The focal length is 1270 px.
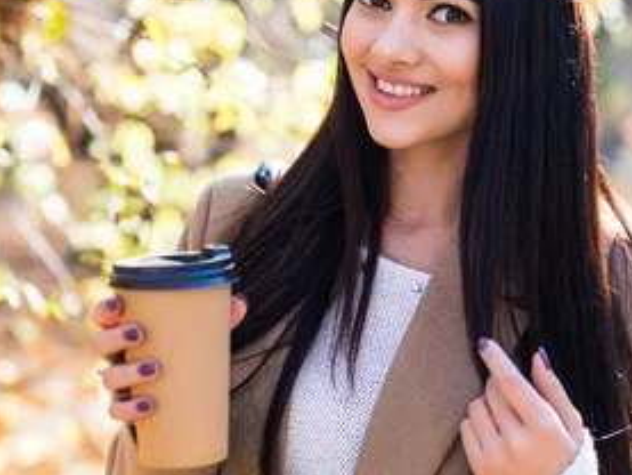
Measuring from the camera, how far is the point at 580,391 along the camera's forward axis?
1.66 meters

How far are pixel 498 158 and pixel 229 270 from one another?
44 cm

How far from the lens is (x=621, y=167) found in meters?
17.2

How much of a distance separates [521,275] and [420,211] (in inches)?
8.3

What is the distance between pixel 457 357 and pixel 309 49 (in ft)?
7.15

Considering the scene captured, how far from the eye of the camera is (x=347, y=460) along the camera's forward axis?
5.50 feet

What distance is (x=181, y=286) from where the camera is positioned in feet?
4.66

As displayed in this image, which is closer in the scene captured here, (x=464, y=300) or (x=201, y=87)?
(x=464, y=300)

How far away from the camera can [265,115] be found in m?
2.83

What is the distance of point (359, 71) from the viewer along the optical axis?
175cm

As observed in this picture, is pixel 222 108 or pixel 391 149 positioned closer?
pixel 391 149

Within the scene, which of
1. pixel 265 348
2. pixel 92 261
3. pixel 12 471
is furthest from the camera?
pixel 12 471

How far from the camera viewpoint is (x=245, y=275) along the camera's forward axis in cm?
180

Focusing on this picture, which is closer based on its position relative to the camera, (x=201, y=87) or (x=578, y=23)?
(x=578, y=23)

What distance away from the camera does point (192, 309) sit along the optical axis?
1.44 meters

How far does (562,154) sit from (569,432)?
0.41m

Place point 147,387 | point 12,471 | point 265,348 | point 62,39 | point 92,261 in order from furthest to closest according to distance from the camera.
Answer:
point 12,471
point 62,39
point 92,261
point 265,348
point 147,387

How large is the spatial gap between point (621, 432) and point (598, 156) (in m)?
0.39

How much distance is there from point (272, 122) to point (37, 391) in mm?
3617

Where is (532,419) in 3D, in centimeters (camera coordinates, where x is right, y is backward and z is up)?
(25, -149, -21)

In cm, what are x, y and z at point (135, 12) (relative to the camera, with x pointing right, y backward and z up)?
(-34, -242, 43)

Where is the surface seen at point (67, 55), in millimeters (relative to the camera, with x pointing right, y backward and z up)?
(-556, -2834, 405)

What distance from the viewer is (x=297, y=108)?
2.91 meters
